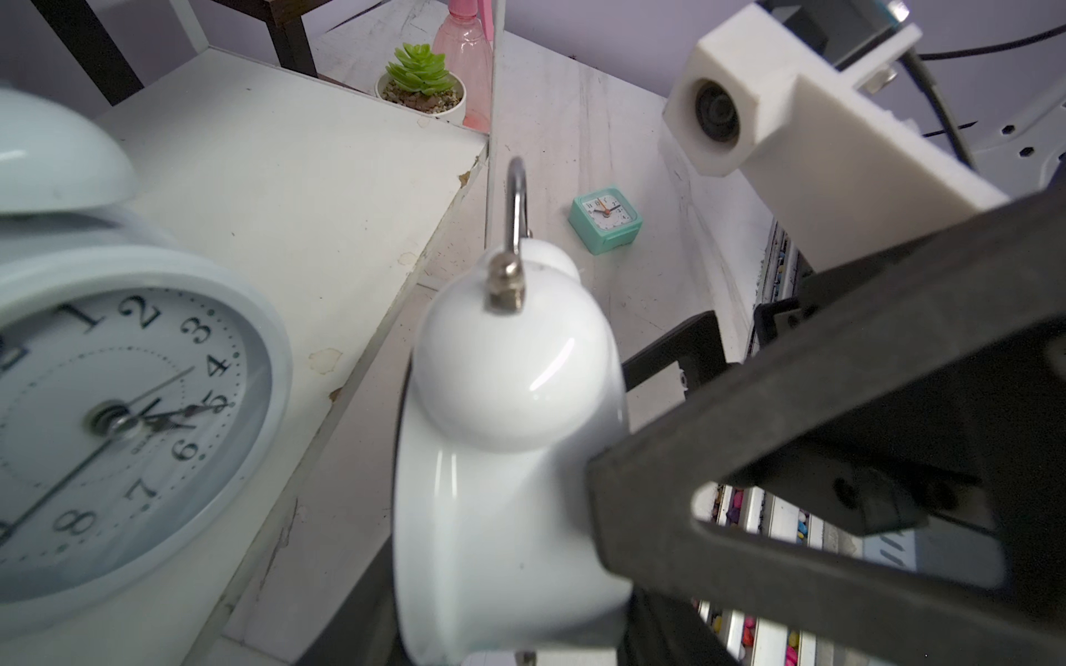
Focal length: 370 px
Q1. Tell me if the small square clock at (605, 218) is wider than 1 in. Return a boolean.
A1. True

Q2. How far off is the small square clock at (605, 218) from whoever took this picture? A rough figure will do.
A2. 42 cm.

